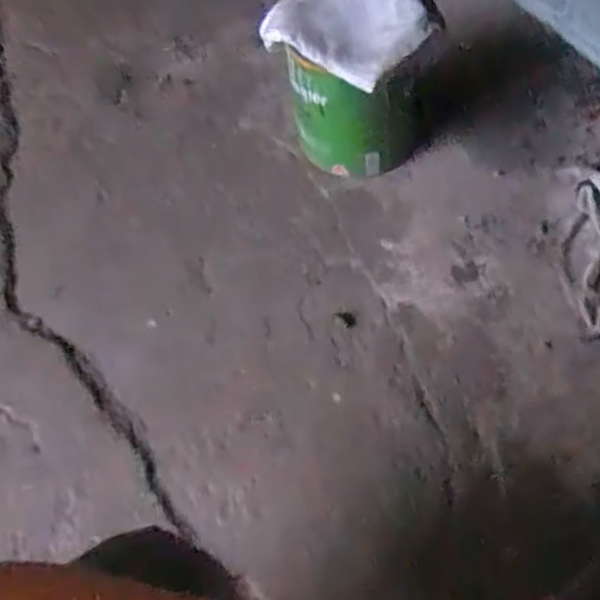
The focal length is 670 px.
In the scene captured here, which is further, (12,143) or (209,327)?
(12,143)

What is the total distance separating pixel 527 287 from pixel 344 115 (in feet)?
0.996

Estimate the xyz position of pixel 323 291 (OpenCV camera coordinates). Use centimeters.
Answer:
(3.1, -1.2, 81.5)

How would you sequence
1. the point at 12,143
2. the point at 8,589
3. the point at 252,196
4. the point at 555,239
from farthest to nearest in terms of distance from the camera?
the point at 12,143 → the point at 252,196 → the point at 555,239 → the point at 8,589

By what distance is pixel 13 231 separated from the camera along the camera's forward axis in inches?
37.05

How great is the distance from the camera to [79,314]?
0.857 meters

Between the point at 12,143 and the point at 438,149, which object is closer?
the point at 438,149

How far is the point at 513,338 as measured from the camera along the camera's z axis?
29.61 inches

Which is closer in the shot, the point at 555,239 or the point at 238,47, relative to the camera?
the point at 555,239

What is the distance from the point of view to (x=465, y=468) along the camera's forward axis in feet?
2.289

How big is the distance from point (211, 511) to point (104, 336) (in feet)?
0.795

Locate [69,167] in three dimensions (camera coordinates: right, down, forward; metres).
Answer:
(-0.317, -0.190, 0.982)

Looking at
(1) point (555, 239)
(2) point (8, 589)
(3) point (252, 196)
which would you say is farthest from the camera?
(3) point (252, 196)

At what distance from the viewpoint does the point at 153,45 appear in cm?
104.6

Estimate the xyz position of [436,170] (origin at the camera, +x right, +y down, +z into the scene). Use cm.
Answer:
(18.3, -17.4, 87.2)

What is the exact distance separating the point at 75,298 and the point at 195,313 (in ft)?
0.494

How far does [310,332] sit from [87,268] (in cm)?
30.2

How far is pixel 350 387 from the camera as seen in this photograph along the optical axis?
2.502 feet

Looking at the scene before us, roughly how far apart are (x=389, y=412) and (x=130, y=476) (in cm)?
27.9

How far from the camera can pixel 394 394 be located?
748 mm

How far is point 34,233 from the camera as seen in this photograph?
92.6 centimetres

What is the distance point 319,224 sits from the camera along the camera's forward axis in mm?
854

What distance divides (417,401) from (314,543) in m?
0.174
